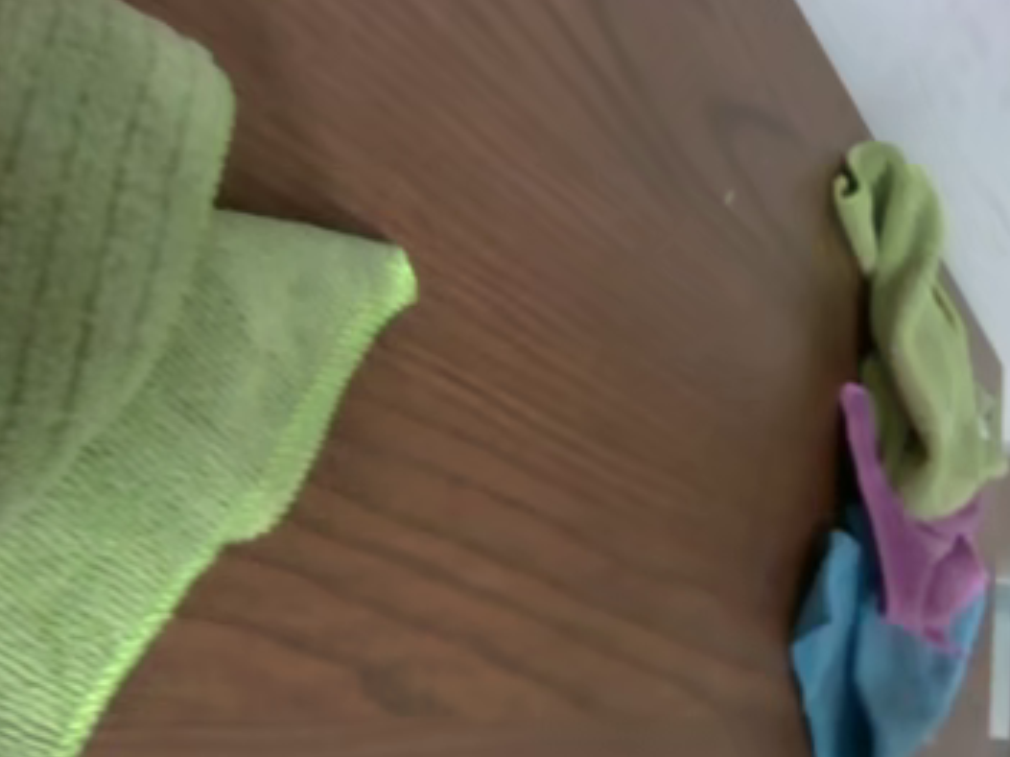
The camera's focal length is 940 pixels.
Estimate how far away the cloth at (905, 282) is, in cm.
54.4
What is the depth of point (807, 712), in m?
0.474
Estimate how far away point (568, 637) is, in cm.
30.1
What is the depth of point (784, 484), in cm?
45.1
